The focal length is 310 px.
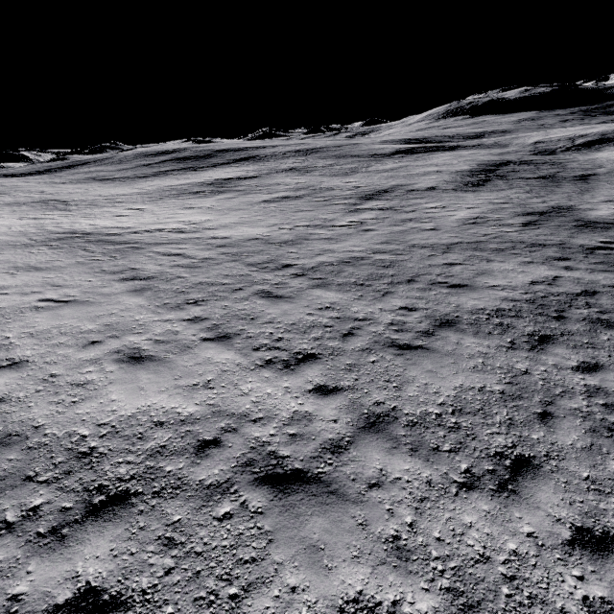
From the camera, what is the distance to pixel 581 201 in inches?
747

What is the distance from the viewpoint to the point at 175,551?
3580 mm

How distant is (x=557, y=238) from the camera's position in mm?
13555

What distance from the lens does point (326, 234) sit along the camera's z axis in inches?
624

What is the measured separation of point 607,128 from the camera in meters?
45.0

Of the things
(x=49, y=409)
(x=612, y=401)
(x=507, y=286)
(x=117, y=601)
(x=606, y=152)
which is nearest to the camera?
(x=117, y=601)

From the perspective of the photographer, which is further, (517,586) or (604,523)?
(604,523)

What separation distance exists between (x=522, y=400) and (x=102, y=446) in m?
7.30

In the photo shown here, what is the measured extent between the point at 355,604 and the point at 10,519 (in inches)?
165

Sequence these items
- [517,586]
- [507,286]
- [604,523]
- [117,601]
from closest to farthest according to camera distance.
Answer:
1. [117,601]
2. [517,586]
3. [604,523]
4. [507,286]

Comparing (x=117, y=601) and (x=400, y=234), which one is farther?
(x=400, y=234)

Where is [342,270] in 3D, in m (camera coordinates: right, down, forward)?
(1.30, -1.38, 11.44)

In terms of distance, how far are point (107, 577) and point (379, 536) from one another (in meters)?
3.10

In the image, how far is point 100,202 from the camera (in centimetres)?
2828

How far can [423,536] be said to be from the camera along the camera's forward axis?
12.6 ft

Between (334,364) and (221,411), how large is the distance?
8.42ft

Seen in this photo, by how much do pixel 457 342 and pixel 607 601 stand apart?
4.76 m

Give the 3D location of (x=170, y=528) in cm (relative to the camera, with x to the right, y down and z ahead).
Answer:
(-168, 272, 378)

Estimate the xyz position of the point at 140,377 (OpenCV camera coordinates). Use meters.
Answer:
(-3.27, 1.39, 6.04)

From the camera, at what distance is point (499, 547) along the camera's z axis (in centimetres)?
379

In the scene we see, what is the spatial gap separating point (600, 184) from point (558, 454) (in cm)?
2728

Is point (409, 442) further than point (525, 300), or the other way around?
point (525, 300)

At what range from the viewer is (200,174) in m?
47.5
